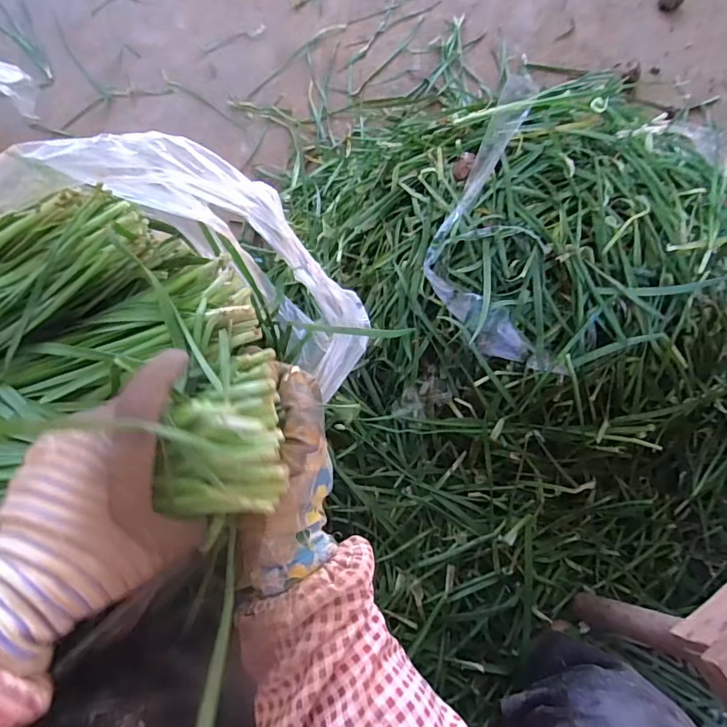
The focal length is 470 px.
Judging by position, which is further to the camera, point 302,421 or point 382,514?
point 382,514

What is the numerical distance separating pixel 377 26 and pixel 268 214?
0.890 m

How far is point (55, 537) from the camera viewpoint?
0.755ft

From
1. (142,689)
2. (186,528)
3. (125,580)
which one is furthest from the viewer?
(142,689)

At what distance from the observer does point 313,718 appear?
0.890 ft

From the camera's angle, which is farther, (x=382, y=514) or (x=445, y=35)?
(x=445, y=35)

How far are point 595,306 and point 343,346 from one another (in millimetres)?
293

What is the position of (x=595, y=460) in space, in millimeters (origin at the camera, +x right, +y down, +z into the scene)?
(314, 132, 636)

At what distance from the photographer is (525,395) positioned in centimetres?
57.1

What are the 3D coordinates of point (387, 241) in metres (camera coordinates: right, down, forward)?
(0.032, -0.165, 0.635)

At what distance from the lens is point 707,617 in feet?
1.293

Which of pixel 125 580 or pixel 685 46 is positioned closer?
pixel 125 580

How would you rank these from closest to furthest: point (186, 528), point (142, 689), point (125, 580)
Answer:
point (125, 580), point (186, 528), point (142, 689)

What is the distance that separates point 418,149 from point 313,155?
33.0 centimetres

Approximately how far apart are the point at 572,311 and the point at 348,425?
32.9 cm

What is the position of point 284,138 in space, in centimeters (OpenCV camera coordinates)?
(-15.3, -43.6, 91.4)

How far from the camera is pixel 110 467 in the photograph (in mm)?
245

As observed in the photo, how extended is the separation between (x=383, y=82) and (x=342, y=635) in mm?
1013

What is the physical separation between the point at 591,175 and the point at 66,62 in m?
1.051

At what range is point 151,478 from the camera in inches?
10.32

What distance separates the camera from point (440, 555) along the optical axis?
62.8 cm

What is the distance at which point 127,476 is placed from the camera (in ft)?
0.815

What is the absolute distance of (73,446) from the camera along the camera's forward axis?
9.82 inches
